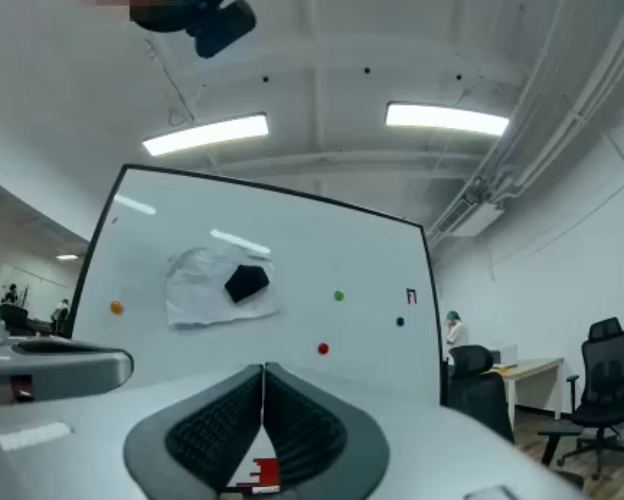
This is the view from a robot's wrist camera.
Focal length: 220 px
Prompt: The red magnet at [323, 347] is how far from the camera?
Response: 58.2cm

Prompt: The spot at [228, 113] or the spot at [320, 347]: which one is nearer the camera?
Response: the spot at [320, 347]

Prompt: Need depth of the spot at [371, 382] from the camera.
Response: 59.9cm

Prompt: depth of the spot at [376, 261]
Response: 78.9cm

Prompt: The spot at [228, 113] to the red magnet at [323, 347], how far?
Response: 272.4cm

Prompt: Find the depth of the spot at [379, 322].
Response: 69.6cm

Prompt: I want to know how far the spot at [159, 176] is from the camera.
Response: 56.8cm

Prompt: Estimate the camera's range to the spot at [185, 61].
Response: 159.3cm

